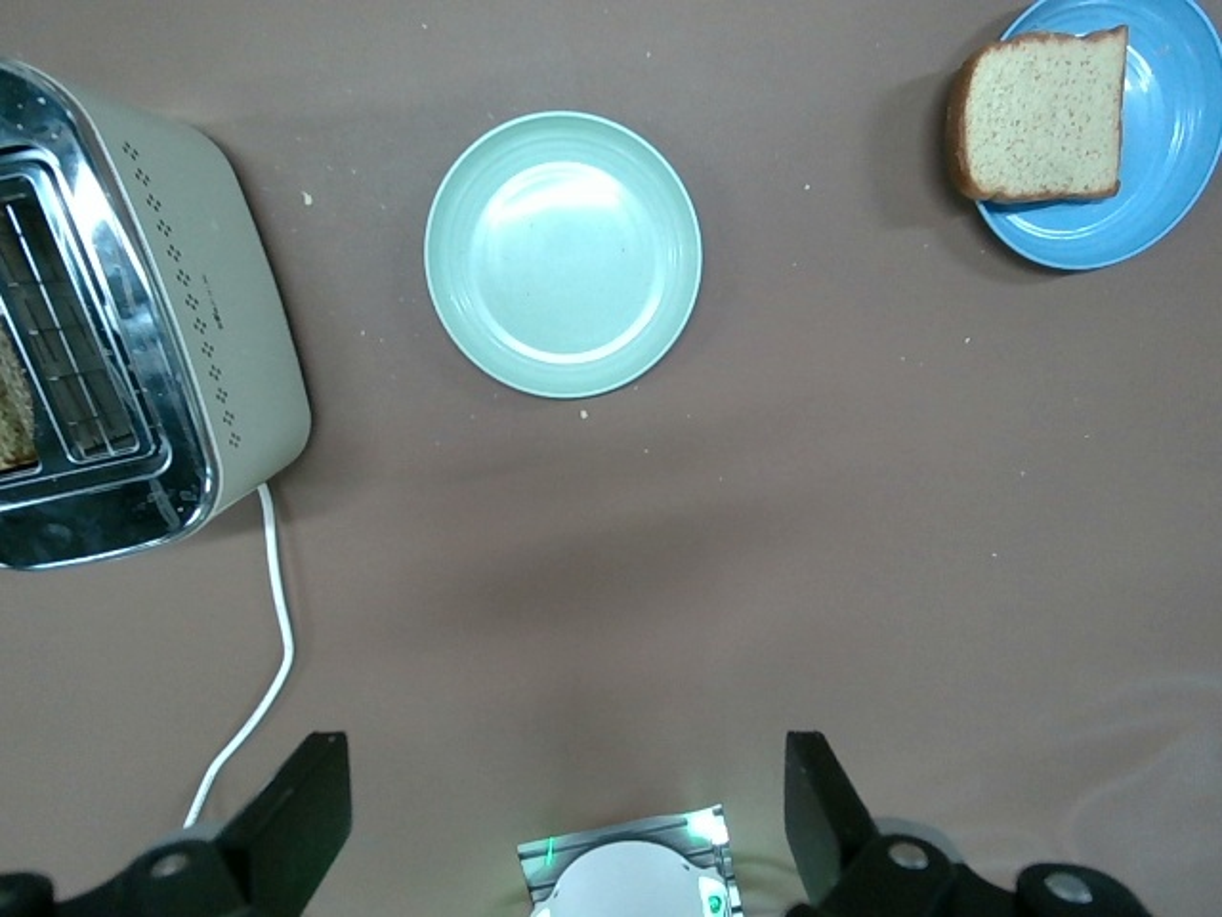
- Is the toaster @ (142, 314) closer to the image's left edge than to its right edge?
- yes
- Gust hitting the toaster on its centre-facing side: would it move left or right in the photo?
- left
